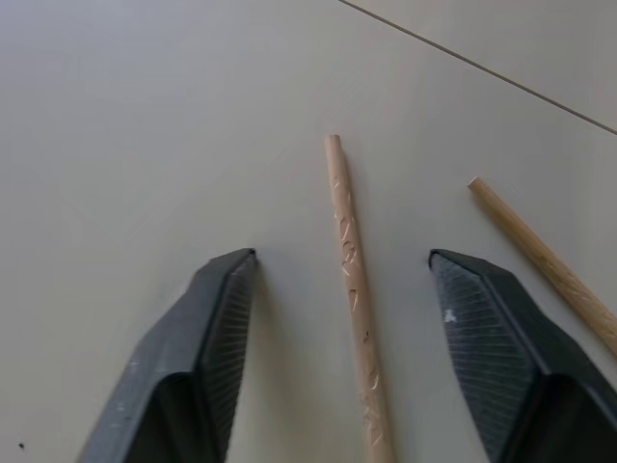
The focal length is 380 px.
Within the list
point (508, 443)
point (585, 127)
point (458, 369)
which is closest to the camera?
point (508, 443)

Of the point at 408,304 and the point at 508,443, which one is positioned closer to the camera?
the point at 508,443

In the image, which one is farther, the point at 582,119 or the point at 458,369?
the point at 582,119

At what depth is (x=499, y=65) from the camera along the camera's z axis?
130mm

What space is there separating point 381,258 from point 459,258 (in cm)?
2.0

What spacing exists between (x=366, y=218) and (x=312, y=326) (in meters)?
0.034

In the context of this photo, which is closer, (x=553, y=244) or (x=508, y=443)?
(x=508, y=443)

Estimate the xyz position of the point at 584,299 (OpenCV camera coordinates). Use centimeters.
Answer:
(7.5, 1.8, 10.3)

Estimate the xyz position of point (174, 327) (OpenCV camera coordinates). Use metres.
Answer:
(-0.023, 0.016, 0.066)

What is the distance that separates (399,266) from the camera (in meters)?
0.106

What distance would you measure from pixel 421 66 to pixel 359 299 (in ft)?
0.278

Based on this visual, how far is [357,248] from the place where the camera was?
0.344ft

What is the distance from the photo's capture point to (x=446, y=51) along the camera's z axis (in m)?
0.133

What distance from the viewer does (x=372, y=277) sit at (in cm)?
10.5

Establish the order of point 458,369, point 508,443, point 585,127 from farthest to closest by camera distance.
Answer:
point 585,127 → point 458,369 → point 508,443

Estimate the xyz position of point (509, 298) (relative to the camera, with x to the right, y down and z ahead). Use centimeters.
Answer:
(3.7, 1.2, 7.1)

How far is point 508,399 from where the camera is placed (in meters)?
0.065

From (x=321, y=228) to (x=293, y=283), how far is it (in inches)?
0.69

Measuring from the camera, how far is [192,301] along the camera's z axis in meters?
0.071

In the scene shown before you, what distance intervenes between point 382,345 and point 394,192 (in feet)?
0.144

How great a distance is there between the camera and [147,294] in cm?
10.1

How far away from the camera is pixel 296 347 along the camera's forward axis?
0.098 metres

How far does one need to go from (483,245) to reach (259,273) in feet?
0.209
